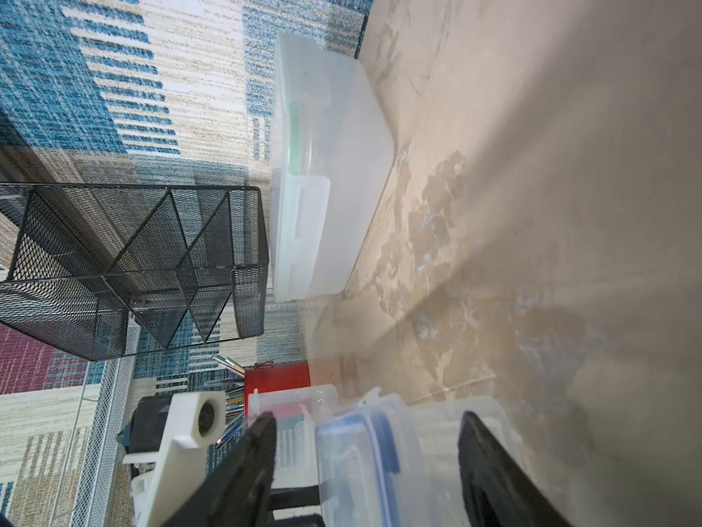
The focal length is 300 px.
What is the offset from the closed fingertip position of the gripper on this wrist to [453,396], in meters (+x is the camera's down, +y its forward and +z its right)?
(0.013, 0.052, 0.046)

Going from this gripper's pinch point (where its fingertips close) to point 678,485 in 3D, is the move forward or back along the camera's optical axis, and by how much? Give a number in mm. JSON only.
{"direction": "back", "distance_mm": 30}

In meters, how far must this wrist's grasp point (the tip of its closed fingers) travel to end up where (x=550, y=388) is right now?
0.06

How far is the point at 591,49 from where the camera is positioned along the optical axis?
0.08 m

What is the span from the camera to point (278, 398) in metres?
0.35

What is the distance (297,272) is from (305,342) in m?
0.41

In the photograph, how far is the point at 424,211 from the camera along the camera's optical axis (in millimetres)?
170

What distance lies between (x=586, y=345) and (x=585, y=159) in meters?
0.05

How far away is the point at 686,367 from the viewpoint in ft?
0.21

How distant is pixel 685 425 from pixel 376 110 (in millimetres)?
208

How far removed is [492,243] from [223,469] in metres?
0.11

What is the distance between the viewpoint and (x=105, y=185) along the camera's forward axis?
0.38 m

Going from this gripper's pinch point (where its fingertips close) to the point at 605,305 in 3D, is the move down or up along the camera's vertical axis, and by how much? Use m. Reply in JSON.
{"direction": "up", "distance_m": 0.039}

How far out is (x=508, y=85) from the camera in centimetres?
11.0

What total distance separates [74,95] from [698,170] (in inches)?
18.63

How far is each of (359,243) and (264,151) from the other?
0.770 feet

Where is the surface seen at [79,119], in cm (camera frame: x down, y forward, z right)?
(-15.0, 34.6, -30.2)

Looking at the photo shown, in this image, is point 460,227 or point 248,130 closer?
point 460,227

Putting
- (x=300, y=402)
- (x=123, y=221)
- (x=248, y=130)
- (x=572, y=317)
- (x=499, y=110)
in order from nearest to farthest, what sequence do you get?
(x=572, y=317), (x=499, y=110), (x=300, y=402), (x=248, y=130), (x=123, y=221)

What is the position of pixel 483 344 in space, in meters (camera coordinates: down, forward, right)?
(0.033, 0.126, 0.058)

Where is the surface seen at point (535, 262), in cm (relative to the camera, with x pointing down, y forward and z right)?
(0.0, 10.1, 6.5)

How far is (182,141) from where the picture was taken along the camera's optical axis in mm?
388

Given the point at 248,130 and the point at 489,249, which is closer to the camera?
the point at 489,249

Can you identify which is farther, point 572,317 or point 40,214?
point 40,214

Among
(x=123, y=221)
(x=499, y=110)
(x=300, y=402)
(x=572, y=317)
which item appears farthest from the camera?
(x=123, y=221)

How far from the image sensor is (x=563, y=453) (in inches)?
3.64

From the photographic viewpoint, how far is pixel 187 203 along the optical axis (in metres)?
0.44
